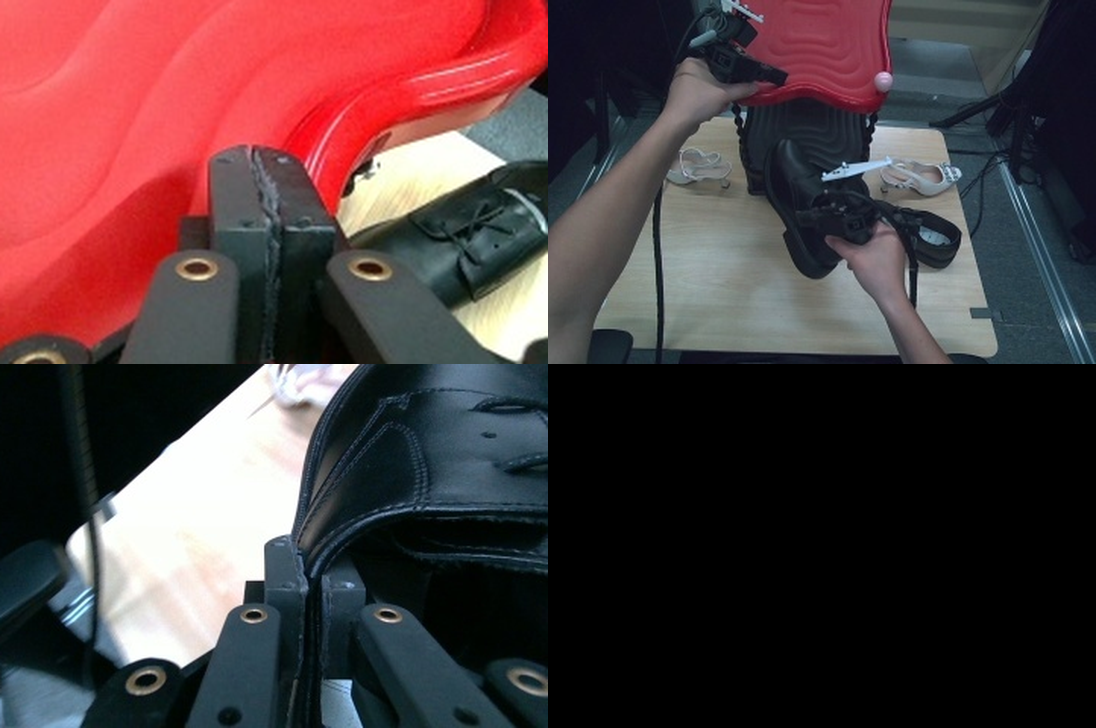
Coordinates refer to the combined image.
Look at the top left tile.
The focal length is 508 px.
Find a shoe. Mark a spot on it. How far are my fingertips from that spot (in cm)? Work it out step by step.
Where the fingertips would meet: at (245, 191), depth ≈ 11.2 cm
Shoe: at (500, 222), depth ≈ 39.5 cm
Forward = object depth - fingertip depth = 39.5 - 11.2 = 28.3 cm
Right of the fingertips ≈ 22.5 cm
Down from the fingertips ≈ 3.0 cm
Distance = sqrt(forward^2 + right^2 + down^2) = sqrt(28.3^2 + 22.5^2 + 3.0^2) = 36.3 cm
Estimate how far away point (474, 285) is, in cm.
39.2
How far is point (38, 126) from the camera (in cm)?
12.3
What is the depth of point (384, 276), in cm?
7.3
